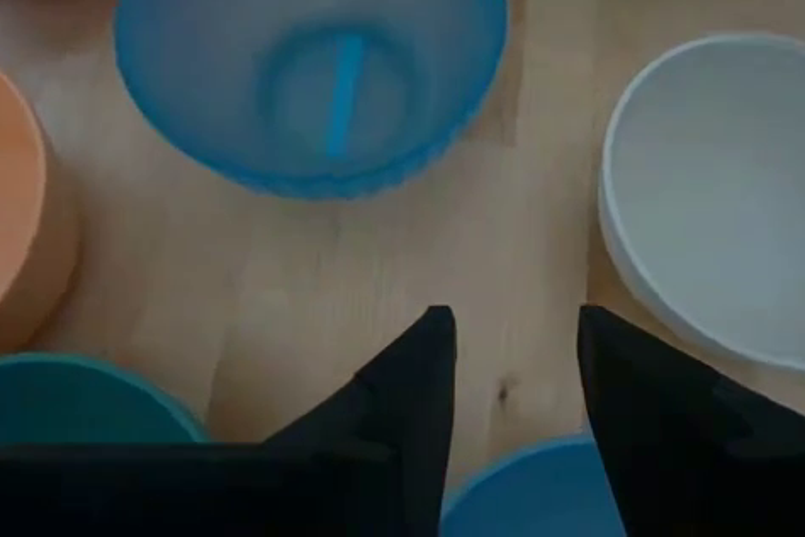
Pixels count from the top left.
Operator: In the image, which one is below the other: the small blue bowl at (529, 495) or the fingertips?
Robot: The small blue bowl at (529, 495) appears below the fingertips in the image.
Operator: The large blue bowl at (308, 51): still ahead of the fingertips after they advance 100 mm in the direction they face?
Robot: Yes
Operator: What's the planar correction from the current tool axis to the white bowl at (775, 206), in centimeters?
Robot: The alignment correction needed for the white bowl at (775, 206) in gripper coordinates is 14.9 cm right and 2.8 cm down.
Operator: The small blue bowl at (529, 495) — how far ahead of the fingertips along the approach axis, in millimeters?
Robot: The small blue bowl at (529, 495) is 70 mm ahead.
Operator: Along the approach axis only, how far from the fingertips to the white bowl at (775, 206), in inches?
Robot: 7.1 in forward.
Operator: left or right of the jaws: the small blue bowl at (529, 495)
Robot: Looks like right.
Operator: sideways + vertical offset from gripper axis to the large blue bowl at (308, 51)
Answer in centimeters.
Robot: Aligning the claw with the large blue bowl at (308, 51) in the tool frame takes 10.4 cm left and 4.8 cm up.
